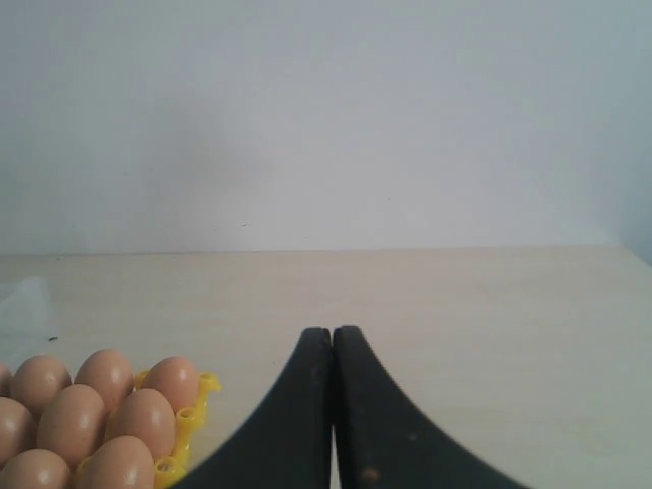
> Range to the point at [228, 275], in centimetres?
67.0
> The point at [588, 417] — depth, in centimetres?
42.3
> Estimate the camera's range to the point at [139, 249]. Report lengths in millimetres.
734
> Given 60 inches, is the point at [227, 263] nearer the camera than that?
Yes.
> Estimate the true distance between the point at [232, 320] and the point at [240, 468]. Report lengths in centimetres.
51.8
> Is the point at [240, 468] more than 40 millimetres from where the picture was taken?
Yes.
